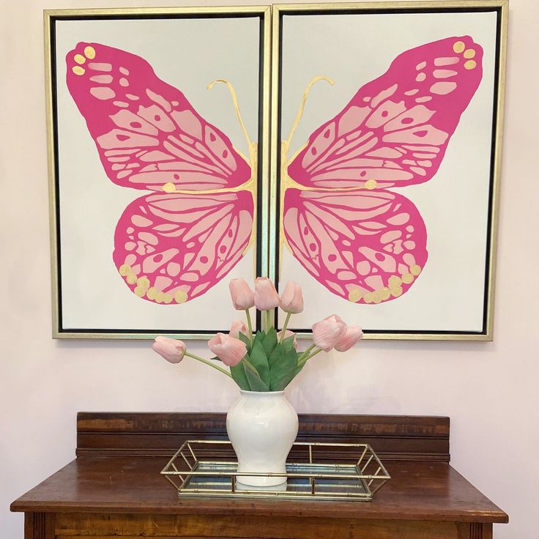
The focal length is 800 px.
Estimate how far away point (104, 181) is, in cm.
192.2
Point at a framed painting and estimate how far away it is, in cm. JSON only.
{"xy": [156, 168], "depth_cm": 191.7}
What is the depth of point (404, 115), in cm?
188.7
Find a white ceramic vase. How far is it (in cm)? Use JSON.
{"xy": [261, 435], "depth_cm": 162.6}
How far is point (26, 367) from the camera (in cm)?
194.9
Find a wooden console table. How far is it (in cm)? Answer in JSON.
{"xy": [157, 512], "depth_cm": 155.1}
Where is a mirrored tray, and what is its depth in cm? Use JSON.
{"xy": [299, 473], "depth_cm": 171.9}
